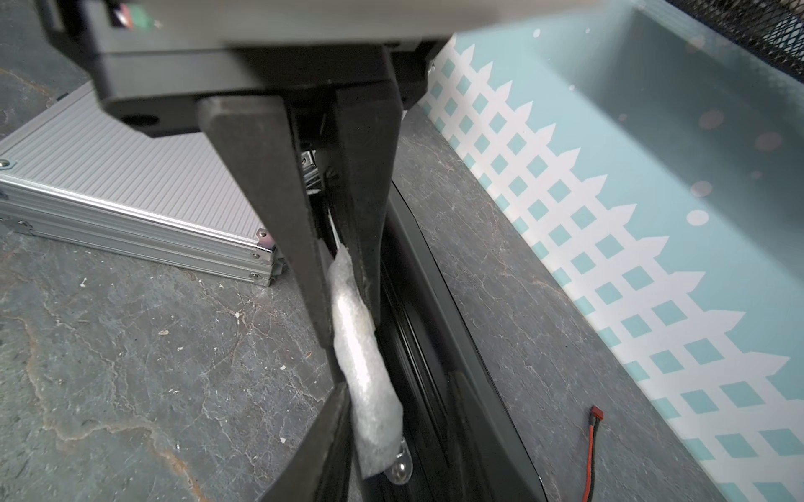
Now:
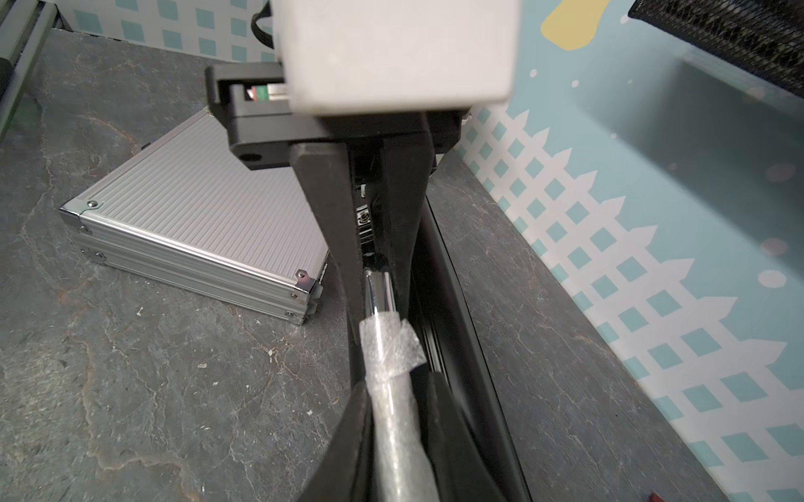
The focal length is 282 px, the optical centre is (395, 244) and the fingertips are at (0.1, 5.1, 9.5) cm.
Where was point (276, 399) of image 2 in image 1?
[247, 358]
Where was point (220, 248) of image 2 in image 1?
[169, 209]
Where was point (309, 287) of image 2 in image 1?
[271, 246]
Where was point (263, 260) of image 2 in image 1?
[220, 219]
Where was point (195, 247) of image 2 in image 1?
[138, 209]
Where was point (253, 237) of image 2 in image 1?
[207, 195]
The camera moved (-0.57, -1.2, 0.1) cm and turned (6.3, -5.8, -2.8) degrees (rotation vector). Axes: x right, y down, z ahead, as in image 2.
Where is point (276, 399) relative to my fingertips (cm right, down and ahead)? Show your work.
Same point in image 1: (247, 358)
Lens distortion: small, but non-square pixels can throw off triangulation
Estimated depth ≈ 25.1 cm
Right of the camera ≈ -10.7 cm
Down from the camera ≈ 13.0 cm
From the fingertips = (right, down, depth) - fingertips = (-10.7, 13.0, 25.1) - (0.1, 5.1, 9.5) = (-10.8, 7.9, 15.6) cm
Is that point where the fingertips would close? no
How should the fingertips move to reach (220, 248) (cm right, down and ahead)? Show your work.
Same point in image 1: (169, 209)
Lens distortion: small, but non-square pixels can throw off triangulation
Estimated depth ≈ 25.2 cm
Right of the camera = (x - centre x) * depth / focal length = (220 - 395) * 25.2 / 282 = -15.6 cm
Down from the camera = (y - centre y) * depth / focal length = (248 - 244) * 25.2 / 282 = 0.4 cm
From the fingertips = (right, down, depth) - fingertips = (-15.6, 0.4, 25.2) - (0.1, 5.1, 9.5) = (-15.7, -4.7, 15.7) cm
Is that point where the fingertips would close? no
